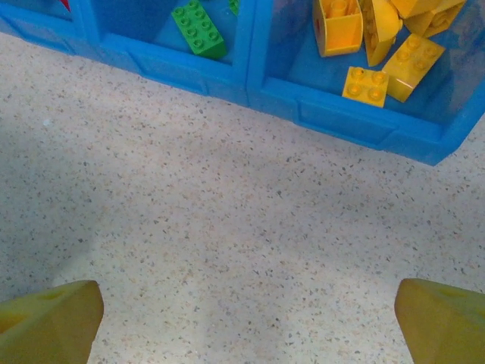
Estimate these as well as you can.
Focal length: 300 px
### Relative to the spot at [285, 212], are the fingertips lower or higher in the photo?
Lower.

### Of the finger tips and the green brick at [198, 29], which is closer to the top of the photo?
The green brick at [198, 29].

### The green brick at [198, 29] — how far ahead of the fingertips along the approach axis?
26.0 cm.

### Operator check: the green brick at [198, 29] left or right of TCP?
Left.

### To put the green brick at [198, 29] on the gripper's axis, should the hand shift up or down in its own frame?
Up.

